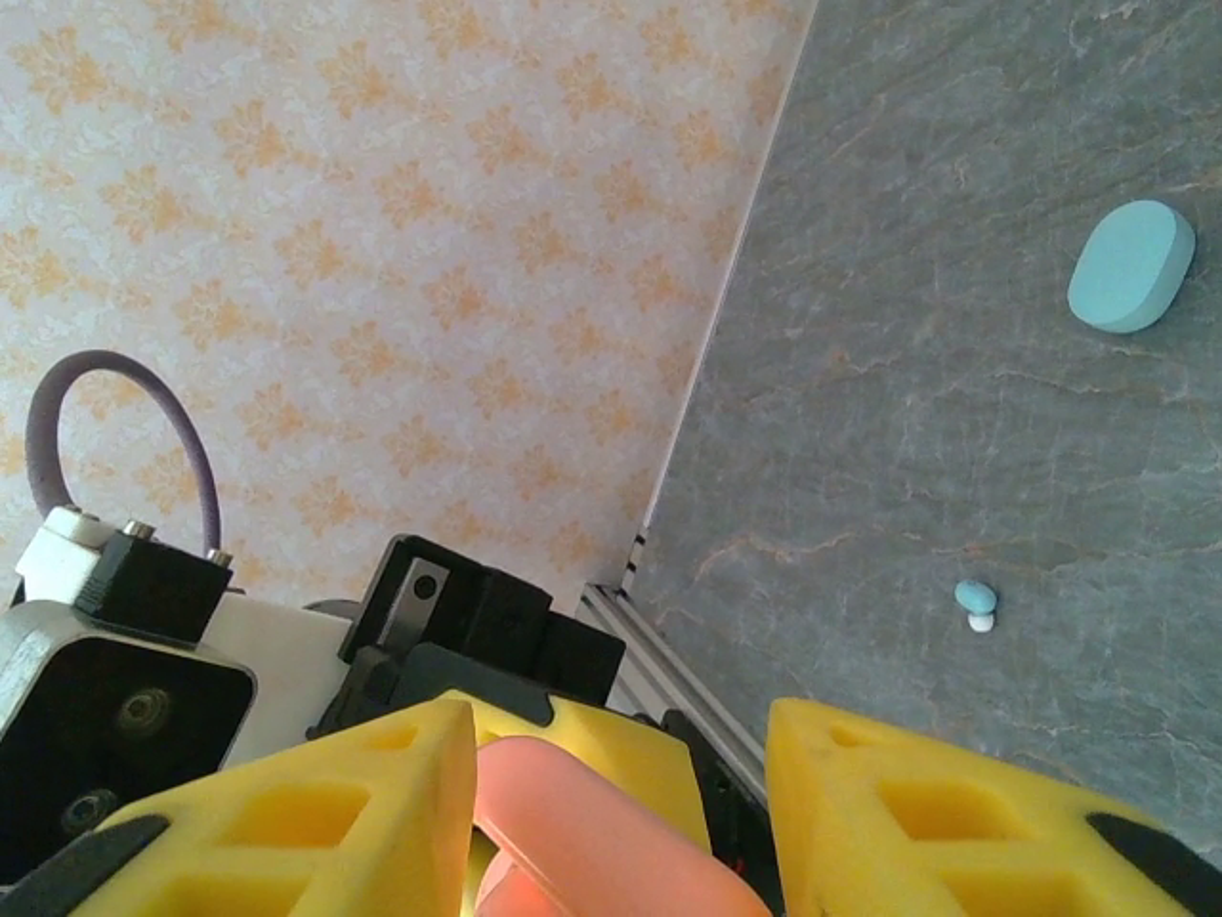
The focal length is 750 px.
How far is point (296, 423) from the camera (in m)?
0.649
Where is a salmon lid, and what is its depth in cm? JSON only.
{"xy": [600, 841], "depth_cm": 9.2}
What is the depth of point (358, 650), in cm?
17.1
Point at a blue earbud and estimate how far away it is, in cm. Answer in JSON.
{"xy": [976, 602], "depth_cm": 39.0}
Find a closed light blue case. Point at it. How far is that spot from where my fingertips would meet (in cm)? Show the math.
Where the fingertips would meet: at (621, 733), depth ≈ 9.3 cm
Closed light blue case: at (1131, 268), depth ≈ 34.1 cm
Forward = object depth − fingertip depth = 34.1 − 9.3 = 24.8 cm
Right of the fingertips ≈ 23.6 cm
Down from the fingertips ≈ -12.0 cm
Total distance = √(forward² + right² + down²) = √(24.8² + 23.6² + (-12.0)²) = 36.3 cm
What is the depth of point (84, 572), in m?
0.143
